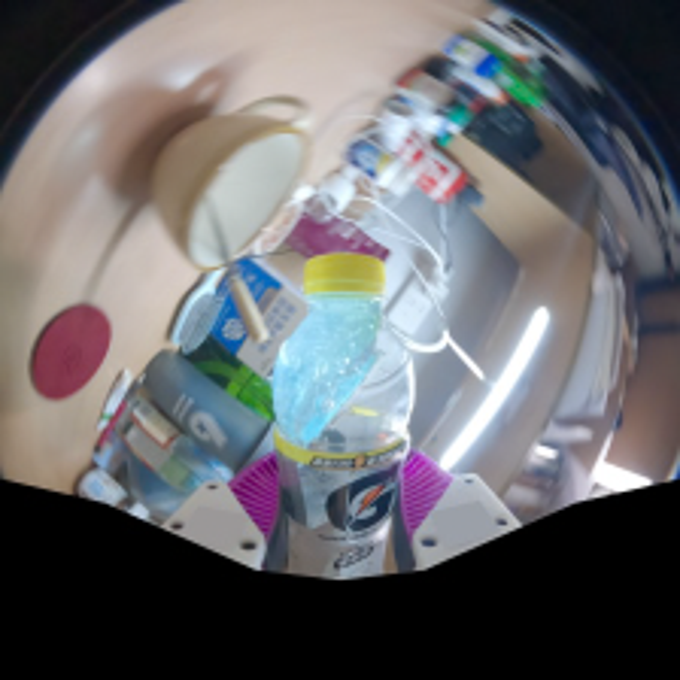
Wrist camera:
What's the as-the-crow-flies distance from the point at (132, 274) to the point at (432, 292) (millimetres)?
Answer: Around 582 mm, point to point.
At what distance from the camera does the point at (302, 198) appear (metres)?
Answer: 0.339 m from the camera.
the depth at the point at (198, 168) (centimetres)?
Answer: Estimated at 8.7 cm.
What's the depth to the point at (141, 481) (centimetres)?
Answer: Roughly 30.7 cm from the viewpoint.
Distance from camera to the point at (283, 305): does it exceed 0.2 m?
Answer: yep
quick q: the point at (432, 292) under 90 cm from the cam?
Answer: yep
